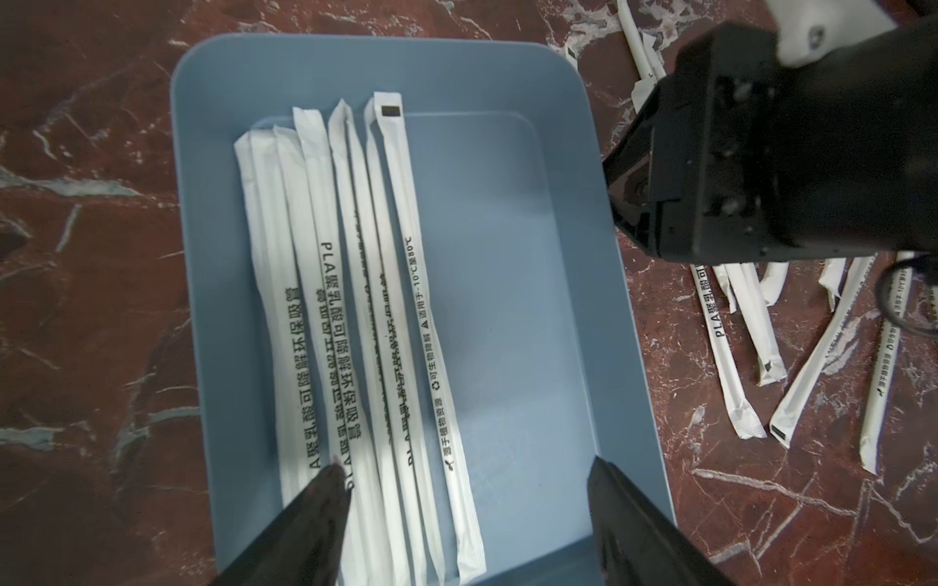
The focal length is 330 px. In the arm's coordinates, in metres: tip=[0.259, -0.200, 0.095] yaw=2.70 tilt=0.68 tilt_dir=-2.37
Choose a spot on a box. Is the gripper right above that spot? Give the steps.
Box: at (507, 254)
Spot straight below the gripper: (428, 420)
Error right in the picture ≈ 0.045 m
Error up in the picture ≈ 0.084 m
Picture right, in the arm's axes = (cos(yaw), sin(yaw)) = (cos(2.70), sin(2.70)) = (-0.904, 0.427)
Picture up, in the arm's axes = (-sin(yaw), cos(yaw)) = (-0.427, -0.904)
Move = error right * picture right + error up * picture up = 0.045 * (-0.904, 0.427) + 0.084 * (-0.427, -0.904) = (-0.077, -0.057) m
New position = tip + move = (0.259, -0.200) + (-0.077, -0.057) = (0.182, -0.257) m
Distance to move = sqrt((-0.077)^2 + (-0.057)^2) = 0.096 m
Lined up (within 0.02 m)? 0.096 >= 0.02, so no
